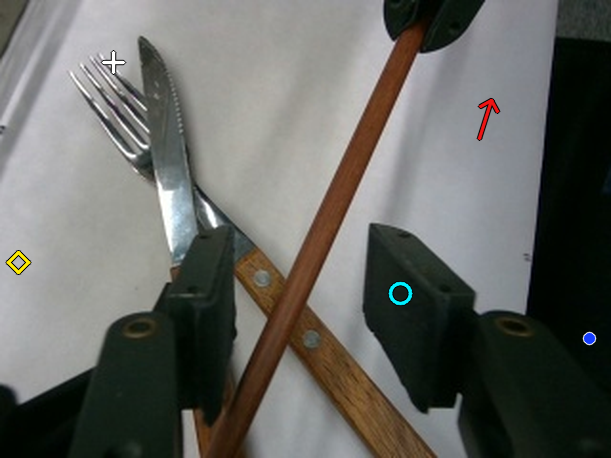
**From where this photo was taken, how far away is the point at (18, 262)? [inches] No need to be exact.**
Approximately 6 inches.

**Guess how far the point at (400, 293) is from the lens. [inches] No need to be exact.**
Approximately 3 inches.

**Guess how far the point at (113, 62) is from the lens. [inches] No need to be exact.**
Approximately 7 inches.

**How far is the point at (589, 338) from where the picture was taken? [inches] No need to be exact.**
Approximately 7 inches.

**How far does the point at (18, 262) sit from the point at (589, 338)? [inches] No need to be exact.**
Approximately 9 inches.

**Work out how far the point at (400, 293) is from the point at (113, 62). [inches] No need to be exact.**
Approximately 7 inches.

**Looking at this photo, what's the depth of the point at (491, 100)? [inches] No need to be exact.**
Approximately 7 inches.

